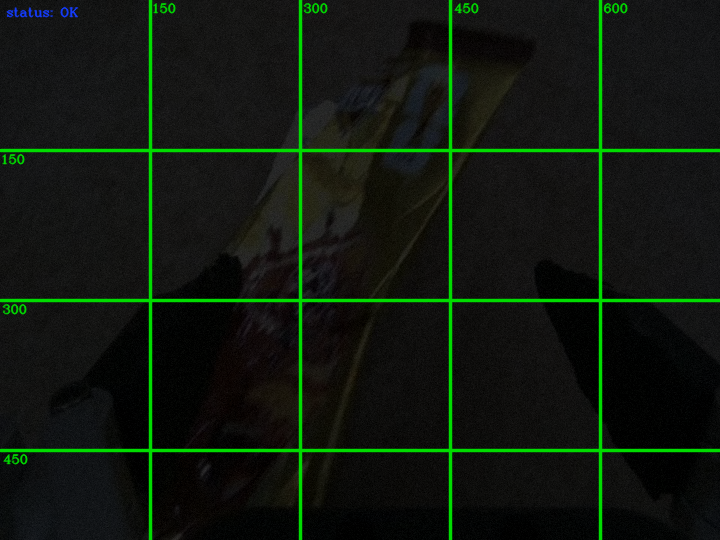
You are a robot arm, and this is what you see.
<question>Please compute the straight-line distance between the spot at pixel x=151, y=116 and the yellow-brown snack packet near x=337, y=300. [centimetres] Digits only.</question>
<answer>10.9</answer>
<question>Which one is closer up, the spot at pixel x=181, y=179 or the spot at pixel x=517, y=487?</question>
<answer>spot at pixel x=517, y=487</answer>
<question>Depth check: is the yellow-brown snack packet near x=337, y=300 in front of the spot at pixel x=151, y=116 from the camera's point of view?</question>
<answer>Yes</answer>
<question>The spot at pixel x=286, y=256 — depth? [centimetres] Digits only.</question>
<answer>13.0</answer>
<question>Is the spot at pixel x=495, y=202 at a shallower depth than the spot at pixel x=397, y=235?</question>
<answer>No</answer>
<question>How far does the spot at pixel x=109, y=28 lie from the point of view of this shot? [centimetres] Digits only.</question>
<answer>17.9</answer>
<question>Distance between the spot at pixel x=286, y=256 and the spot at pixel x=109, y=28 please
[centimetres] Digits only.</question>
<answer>13.9</answer>
